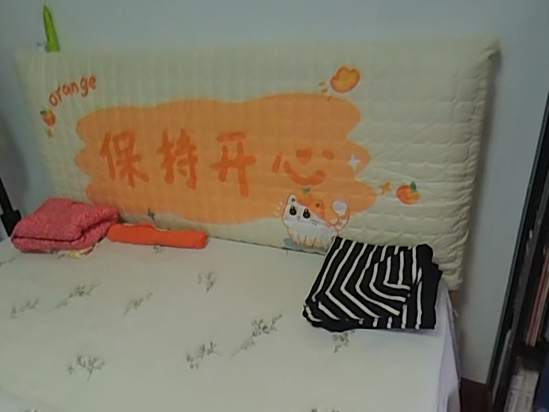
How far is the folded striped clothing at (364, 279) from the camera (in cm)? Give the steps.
Opposite edges: (312, 285), (438, 285)
Real size: about 30.9 cm
Size in the image = 438 - 312 = 126 px
Focal length: about 430 px
Depth = focal length * real size / size in the image = 430 * 30.9 / 126 = 105.5 cm
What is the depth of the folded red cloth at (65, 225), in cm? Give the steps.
Opposite edges: (18, 221), (118, 221)
Real size: about 33.7 cm
Size in the image = 118 - 18 = 100 px
Depth = focal length * real size / size in the image = 430 * 33.7 / 100 = 144.9 cm
